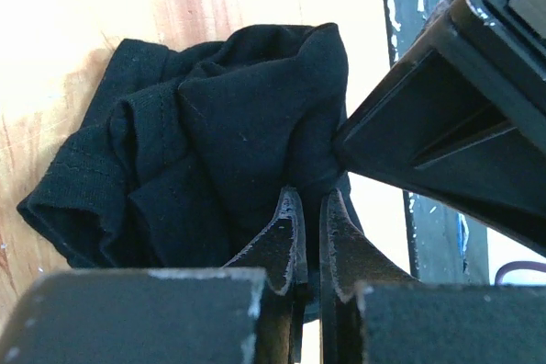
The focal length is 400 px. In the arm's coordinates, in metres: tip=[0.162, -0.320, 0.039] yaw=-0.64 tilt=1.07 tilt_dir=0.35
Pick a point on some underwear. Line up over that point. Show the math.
Underwear: pixel (215, 137)
Going straight down, the gripper lands at: (314, 196)
Offset right in the image ~ -0.035 m
Offset up in the image ~ 0.022 m
Image right, in the arm's axes = (cos(yaw), sin(yaw)) = (cos(-0.64), sin(-0.64)) = (0.802, -0.597)
Image up, in the arm's axes = (-sin(yaw), cos(yaw)) = (0.597, 0.802)
Move = offset right * image right + offset up * image up = -0.035 * (0.802, -0.597) + 0.022 * (0.597, 0.802) = (-0.015, 0.039) m
Target = tip + move = (0.162, -0.320) + (-0.015, 0.039) = (0.147, -0.281) m
Length of the move = sqrt((-0.015)**2 + 0.039**2) = 0.042 m
Already lined up (within 0.02 m)? 0.042 >= 0.02, so no
